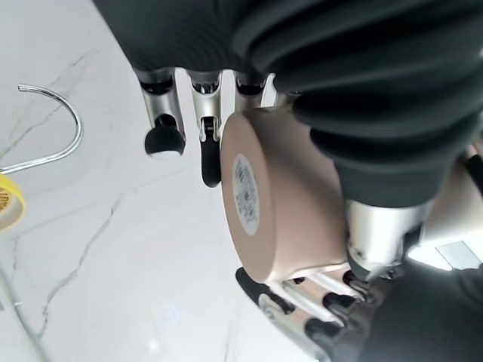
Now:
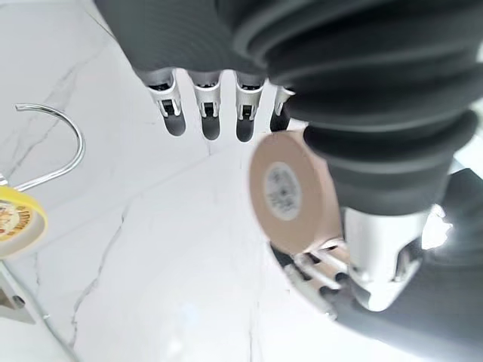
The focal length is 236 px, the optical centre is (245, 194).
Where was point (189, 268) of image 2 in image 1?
[172, 270]
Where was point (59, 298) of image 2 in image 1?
[34, 286]
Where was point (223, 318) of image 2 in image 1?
[200, 326]
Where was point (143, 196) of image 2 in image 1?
[135, 191]
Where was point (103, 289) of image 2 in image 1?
[80, 282]
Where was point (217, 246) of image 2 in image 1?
[205, 250]
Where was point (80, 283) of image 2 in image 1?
[57, 273]
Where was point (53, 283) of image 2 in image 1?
[30, 269]
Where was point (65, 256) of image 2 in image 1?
[46, 244]
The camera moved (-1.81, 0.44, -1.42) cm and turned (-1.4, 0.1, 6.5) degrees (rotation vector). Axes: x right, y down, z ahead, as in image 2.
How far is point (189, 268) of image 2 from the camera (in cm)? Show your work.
Match in image 1: (172, 270)
Lens distortion: small
With the camera's turn undone = (172, 270) rotated by (1.4, -0.1, -6.5) degrees = (181, 271)
Shift in x = 181 - 189 = -8 px, too small to triangulate
Depth by eye ≈ 68.1 cm
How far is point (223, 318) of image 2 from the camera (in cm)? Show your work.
Match in image 1: (200, 326)
Lens distortion: small
With the camera's turn undone = (200, 326) rotated by (1.4, -0.1, -6.5) degrees = (215, 323)
Shift in x = 215 - 223 = -8 px, too small to triangulate
Depth by eye ≈ 64.9 cm
